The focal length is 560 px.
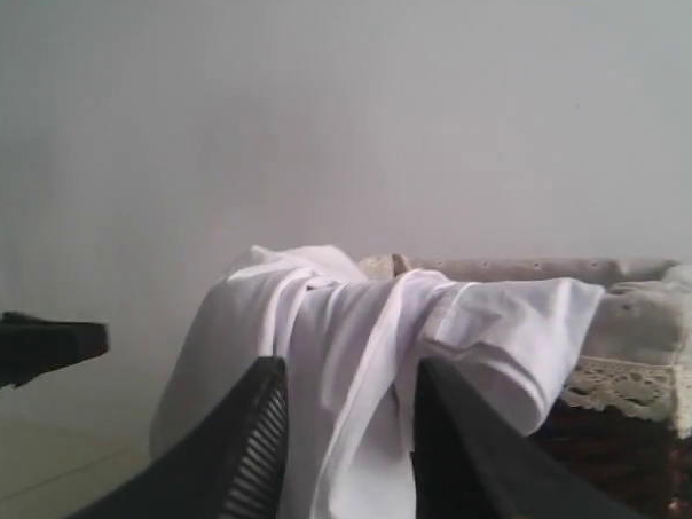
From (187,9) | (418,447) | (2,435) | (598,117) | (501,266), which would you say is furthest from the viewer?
(2,435)

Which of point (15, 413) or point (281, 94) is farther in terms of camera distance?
point (15, 413)

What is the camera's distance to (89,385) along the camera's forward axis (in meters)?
1.17

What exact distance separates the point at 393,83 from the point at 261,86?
0.21m

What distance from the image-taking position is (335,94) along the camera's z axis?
2.470 ft

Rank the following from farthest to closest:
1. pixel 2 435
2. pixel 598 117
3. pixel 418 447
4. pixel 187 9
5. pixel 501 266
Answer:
pixel 2 435, pixel 187 9, pixel 598 117, pixel 501 266, pixel 418 447

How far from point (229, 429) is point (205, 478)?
1.3cm

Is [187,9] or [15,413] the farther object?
[15,413]

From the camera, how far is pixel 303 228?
32.03 inches

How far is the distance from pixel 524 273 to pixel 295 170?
0.46 meters

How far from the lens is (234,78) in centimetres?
83.1

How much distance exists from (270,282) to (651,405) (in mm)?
207

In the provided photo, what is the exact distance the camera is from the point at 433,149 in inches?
27.35

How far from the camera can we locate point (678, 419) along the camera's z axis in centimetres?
24.3

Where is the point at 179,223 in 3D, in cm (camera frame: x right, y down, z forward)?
(-27.7, -5.9, 94.2)

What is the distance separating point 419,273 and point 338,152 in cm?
48.2

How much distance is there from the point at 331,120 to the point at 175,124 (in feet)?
0.96

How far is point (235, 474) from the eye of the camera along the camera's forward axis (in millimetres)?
76

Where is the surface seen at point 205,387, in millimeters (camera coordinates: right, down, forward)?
(-83, 75, 337)

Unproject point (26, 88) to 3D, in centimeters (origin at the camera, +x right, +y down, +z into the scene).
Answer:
(-59.3, -31.8, 105.4)

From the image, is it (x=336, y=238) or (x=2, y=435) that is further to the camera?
(x=2, y=435)

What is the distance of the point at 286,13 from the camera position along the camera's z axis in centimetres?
77.1

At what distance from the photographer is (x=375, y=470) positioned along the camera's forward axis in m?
0.28
